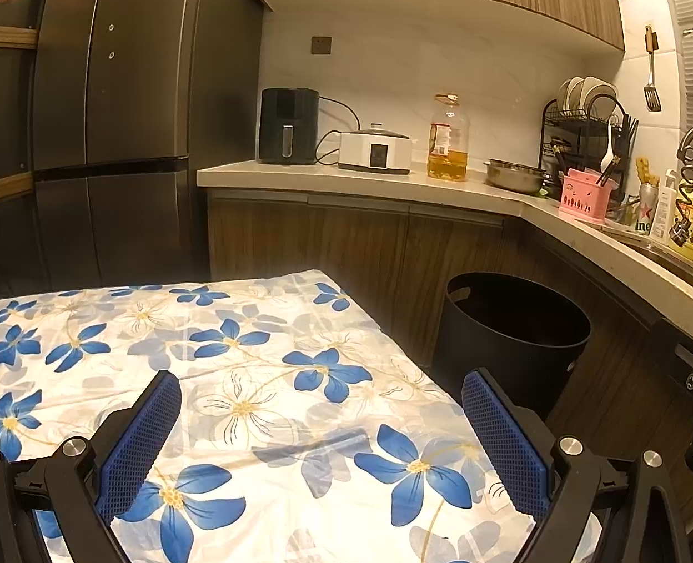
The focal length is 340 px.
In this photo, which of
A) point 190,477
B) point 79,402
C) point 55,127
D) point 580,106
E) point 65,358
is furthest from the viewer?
point 580,106

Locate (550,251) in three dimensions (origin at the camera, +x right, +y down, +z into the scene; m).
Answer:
(0.528, -0.075, 0.771)

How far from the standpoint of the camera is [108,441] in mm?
64

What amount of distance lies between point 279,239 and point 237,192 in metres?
0.19

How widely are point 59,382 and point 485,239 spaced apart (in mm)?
1050

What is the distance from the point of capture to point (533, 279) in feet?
2.80

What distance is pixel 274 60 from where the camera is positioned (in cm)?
127.4

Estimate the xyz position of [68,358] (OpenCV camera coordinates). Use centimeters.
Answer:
(-33.9, 9.7, 31.1)

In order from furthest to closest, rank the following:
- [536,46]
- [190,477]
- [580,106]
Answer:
[536,46], [580,106], [190,477]

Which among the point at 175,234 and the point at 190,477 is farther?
the point at 175,234

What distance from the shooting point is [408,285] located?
104.8 centimetres

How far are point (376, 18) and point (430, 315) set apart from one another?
4.170 feet

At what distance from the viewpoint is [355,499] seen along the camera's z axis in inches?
9.26

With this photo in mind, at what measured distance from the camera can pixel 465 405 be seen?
0.370ft

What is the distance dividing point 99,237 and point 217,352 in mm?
862

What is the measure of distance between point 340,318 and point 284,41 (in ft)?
4.45

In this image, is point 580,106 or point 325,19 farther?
point 325,19

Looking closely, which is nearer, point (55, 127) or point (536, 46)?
point (55, 127)

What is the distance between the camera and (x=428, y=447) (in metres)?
0.29

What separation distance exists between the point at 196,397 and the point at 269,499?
13.5 centimetres

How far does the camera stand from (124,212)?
86.4cm

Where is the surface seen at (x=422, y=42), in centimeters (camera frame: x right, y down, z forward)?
(35.2, -104.1, 121.2)

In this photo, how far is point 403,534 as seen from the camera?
207 mm
